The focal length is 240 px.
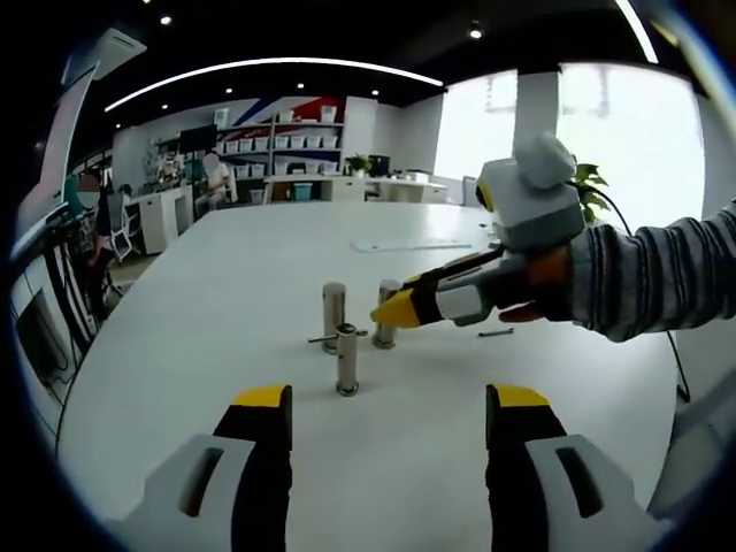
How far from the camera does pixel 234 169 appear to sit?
399.4 cm

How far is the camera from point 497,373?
0.674 feet

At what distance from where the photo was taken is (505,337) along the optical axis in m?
0.26

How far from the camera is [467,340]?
9.78 inches

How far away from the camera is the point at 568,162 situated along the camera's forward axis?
4.06 inches

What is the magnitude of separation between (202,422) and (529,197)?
0.907 feet

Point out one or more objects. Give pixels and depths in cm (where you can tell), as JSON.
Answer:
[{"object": "thin cotter pin", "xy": [321, 339]}, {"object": "loose cotter pin", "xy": [492, 334], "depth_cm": 26.0}]

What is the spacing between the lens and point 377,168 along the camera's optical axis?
3574 mm

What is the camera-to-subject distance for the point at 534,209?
12.6 cm

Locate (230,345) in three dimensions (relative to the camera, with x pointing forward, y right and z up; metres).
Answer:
(0.200, -0.151, -0.063)

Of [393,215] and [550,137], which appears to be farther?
[393,215]

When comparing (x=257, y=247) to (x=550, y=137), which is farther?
(x=257, y=247)

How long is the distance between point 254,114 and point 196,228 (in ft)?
17.75

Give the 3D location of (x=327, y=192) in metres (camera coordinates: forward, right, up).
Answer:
(3.028, -0.745, 1.187)

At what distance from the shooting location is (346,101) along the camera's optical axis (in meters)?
4.42

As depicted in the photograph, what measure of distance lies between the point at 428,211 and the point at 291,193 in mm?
4257

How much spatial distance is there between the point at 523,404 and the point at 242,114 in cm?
617.4

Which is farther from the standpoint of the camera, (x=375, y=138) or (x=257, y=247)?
(x=375, y=138)
